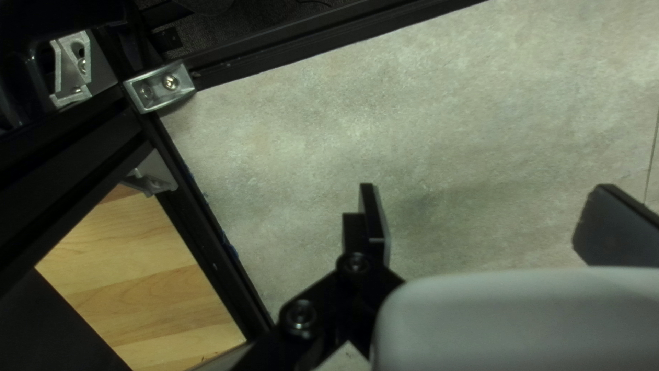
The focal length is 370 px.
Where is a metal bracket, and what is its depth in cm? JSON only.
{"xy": [161, 87], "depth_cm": 21.4}
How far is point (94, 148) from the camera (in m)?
0.171
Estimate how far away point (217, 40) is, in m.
1.045
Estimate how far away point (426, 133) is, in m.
0.240
